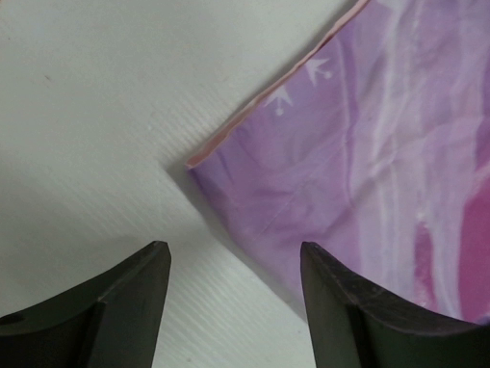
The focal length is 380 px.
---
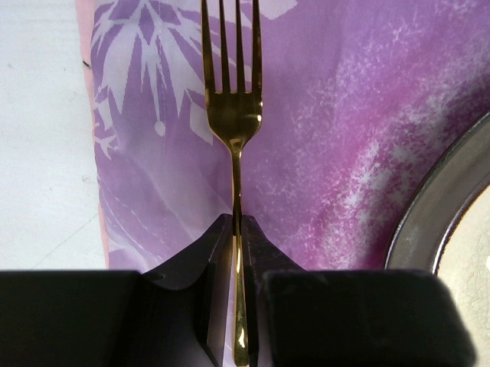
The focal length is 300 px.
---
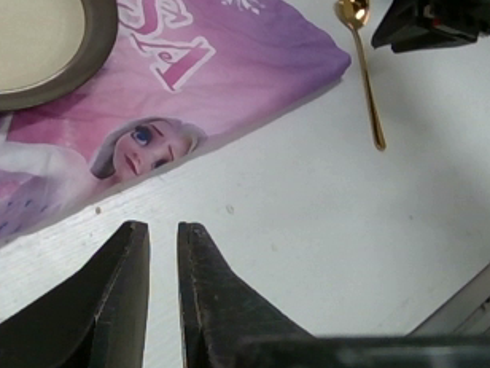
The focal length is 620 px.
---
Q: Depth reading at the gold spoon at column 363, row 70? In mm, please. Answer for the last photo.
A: 657 millimeters
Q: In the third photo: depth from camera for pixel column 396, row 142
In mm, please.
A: 625 millimeters
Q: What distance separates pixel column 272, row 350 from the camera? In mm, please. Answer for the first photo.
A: 186 millimeters
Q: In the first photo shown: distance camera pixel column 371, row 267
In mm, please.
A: 198 millimeters
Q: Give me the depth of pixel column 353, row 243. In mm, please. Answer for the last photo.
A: 541 millimeters
